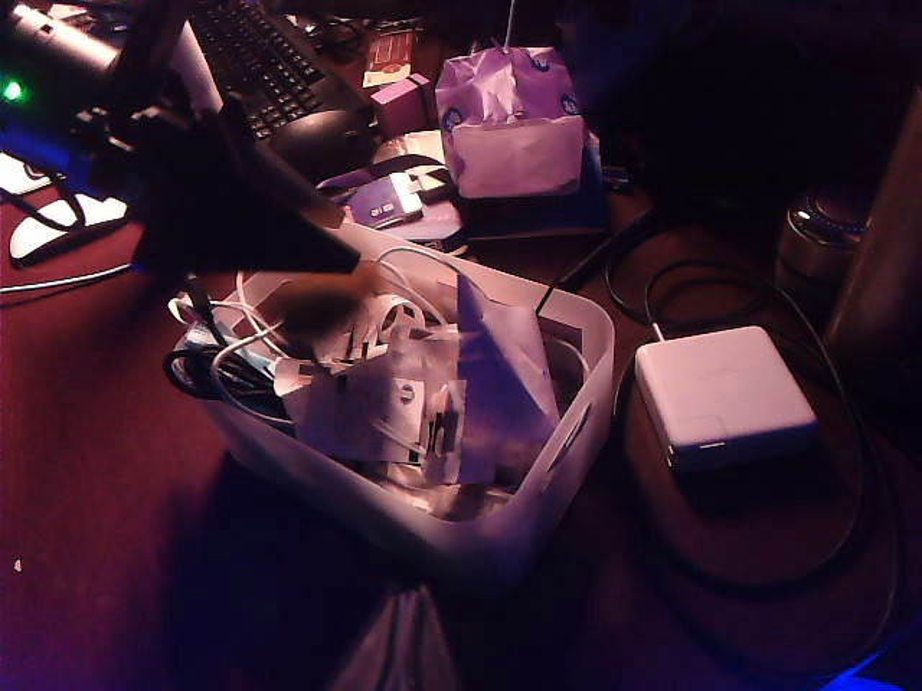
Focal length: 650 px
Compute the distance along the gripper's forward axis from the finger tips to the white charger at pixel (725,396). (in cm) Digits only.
24.2

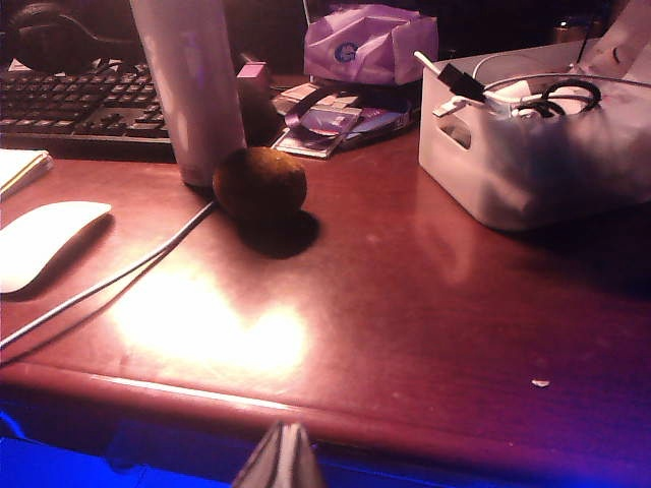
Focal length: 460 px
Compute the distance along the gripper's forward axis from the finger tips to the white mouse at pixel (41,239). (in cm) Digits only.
22.7

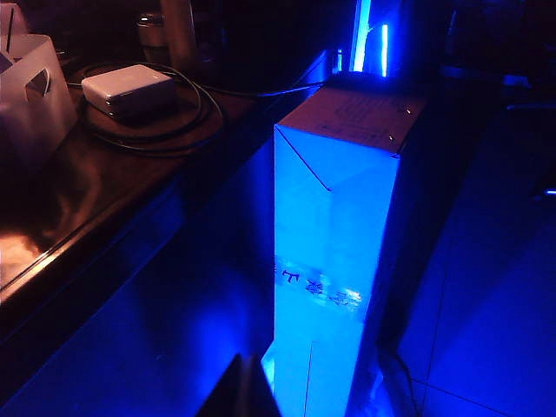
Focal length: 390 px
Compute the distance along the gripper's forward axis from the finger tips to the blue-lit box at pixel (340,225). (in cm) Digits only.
25.2

